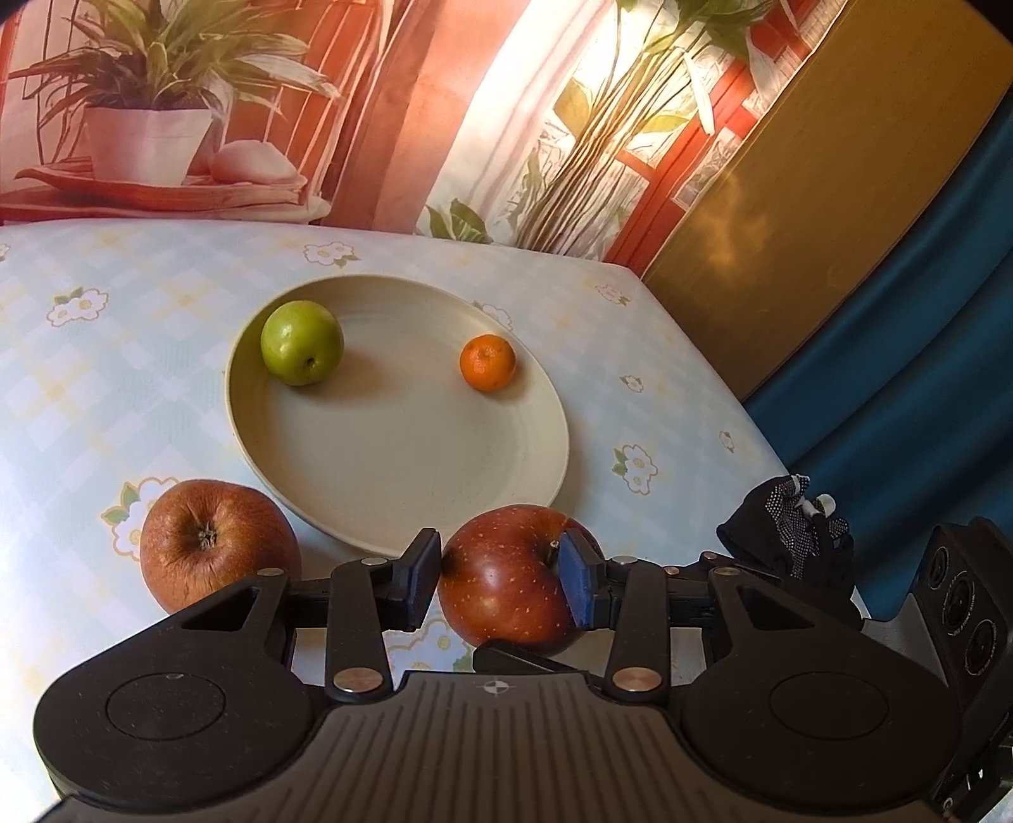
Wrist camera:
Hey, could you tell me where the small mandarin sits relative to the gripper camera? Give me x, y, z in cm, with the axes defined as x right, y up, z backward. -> (-0.4, 4.0, -28.8)
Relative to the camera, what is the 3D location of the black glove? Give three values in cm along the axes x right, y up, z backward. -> (23.6, -8.9, -33.0)
